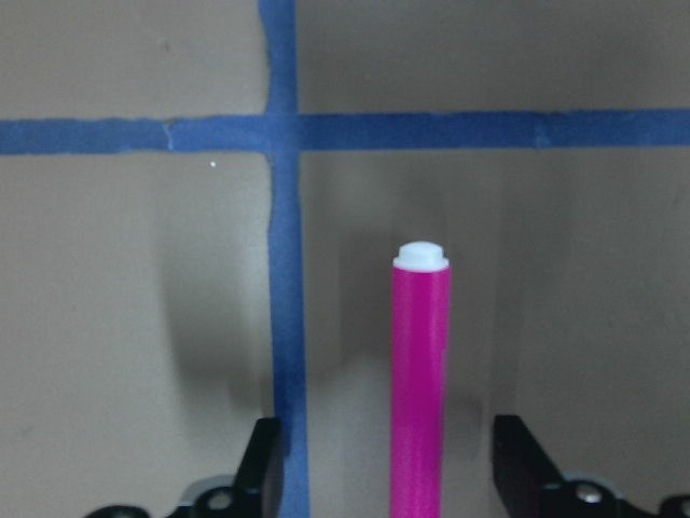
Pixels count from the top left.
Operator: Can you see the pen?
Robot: Yes
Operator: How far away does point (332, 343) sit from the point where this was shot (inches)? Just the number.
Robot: 5.9
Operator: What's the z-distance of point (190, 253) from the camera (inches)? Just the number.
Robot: 5.7
